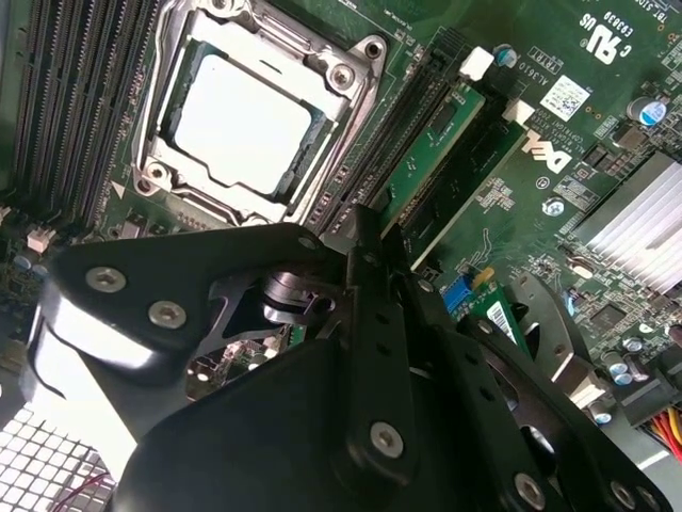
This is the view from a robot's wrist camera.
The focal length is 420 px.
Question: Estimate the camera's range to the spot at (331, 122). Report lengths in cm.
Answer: 15.5 centimeters

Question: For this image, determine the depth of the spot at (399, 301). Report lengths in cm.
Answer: 12.4 centimeters

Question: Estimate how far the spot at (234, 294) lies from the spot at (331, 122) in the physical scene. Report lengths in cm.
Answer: 8.2 centimeters

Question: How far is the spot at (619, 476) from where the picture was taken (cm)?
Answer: 8.4 centimeters

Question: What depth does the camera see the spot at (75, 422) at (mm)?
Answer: 76 millimeters

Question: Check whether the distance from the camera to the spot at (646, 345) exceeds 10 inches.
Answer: no

